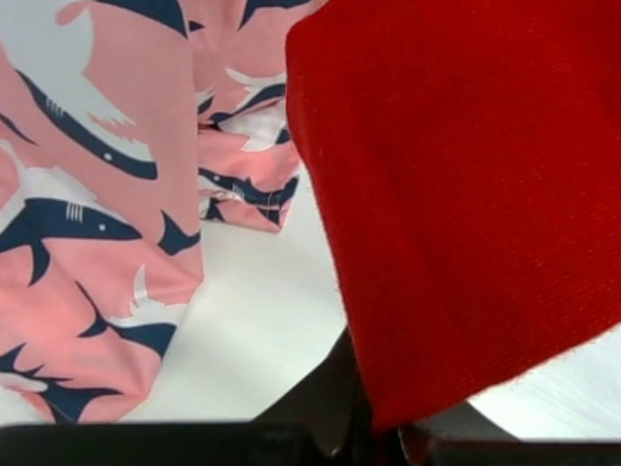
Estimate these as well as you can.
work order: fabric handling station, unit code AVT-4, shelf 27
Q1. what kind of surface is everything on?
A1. a plain white surface

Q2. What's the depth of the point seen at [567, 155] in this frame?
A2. 0.073 m

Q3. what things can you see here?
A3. red cloth, shark-print fabric, dark gripper

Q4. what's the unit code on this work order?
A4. the unit code is AVT-4.

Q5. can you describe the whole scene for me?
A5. a piece of plain red fabric fills much of the right side, with its lower corner down by the dark gripper at the bottom edge. on the left there's pink fabric printed with navy and white sharks. behind it all is a plain white surface.

